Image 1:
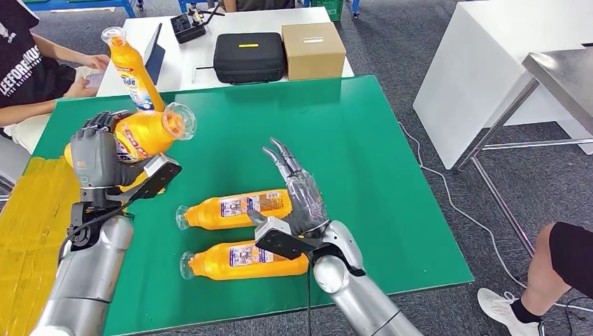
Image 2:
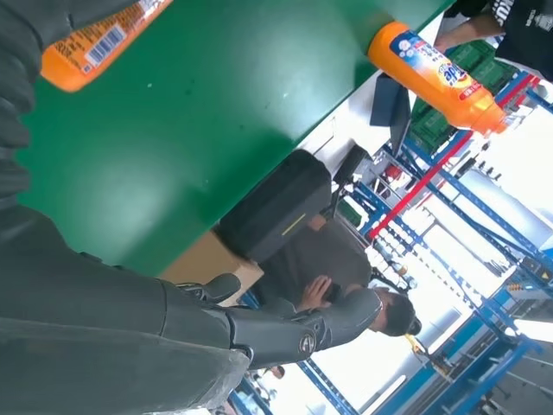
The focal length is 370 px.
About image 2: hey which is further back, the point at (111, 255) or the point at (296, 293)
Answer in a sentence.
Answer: My answer is the point at (296, 293).
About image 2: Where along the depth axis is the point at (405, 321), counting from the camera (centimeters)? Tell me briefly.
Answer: About 137.5 cm.
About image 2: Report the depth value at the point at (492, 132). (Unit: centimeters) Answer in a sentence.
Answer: The point at (492, 132) sits about 65.5 cm away.
